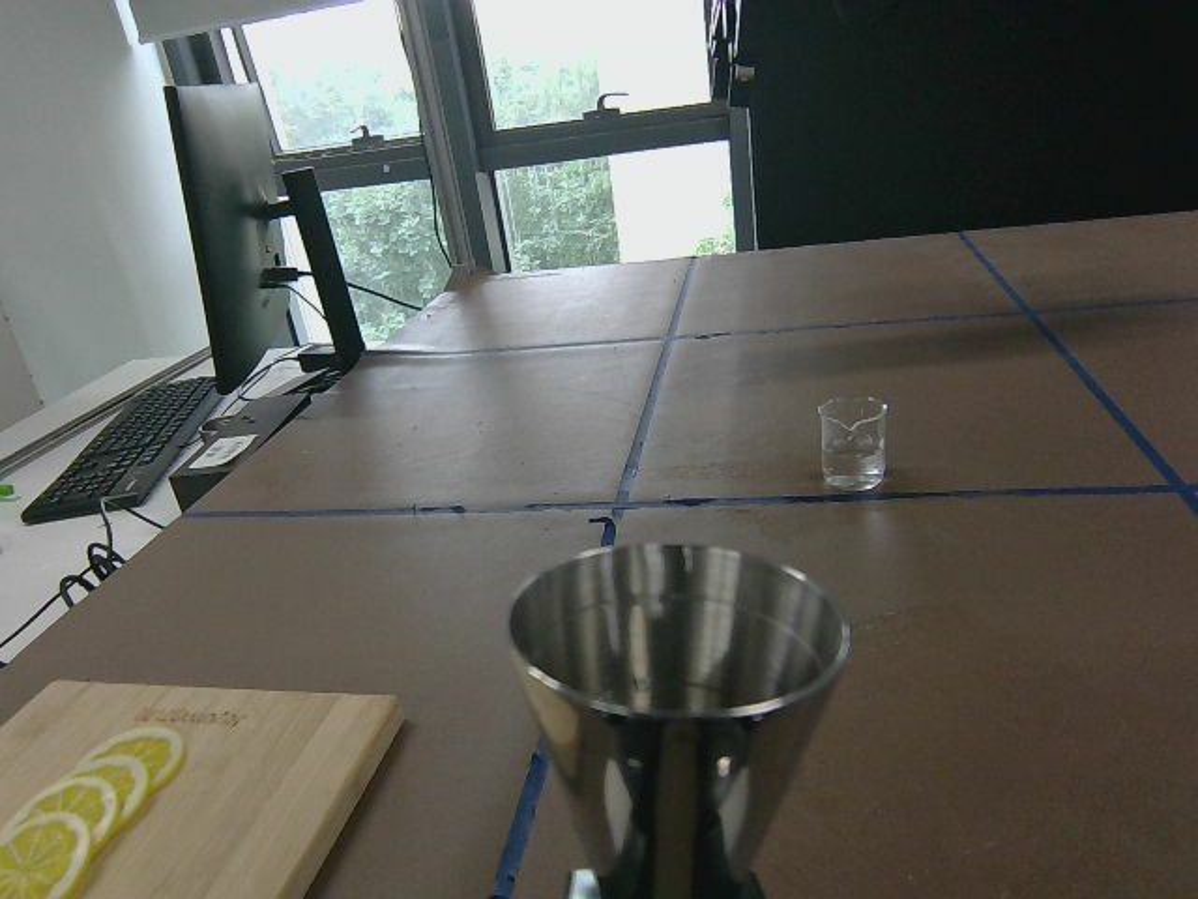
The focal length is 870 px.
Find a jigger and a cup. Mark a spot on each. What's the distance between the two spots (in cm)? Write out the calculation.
Jigger: at (663, 740), depth ≈ 17.4 cm
Cup: at (850, 420), depth ≈ 68.9 cm
Gap in the image plane ≈ 20.4 cm
Depth gap = 68.9 - 17.4 = 51.5 cm
Distance = sqrt(gap in the image plane^2 + depth gap^2) = sqrt(20.4^2 + 51.5^2) = 55.4 cm
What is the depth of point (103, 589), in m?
0.67
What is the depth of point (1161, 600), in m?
0.50
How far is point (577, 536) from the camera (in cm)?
65.3
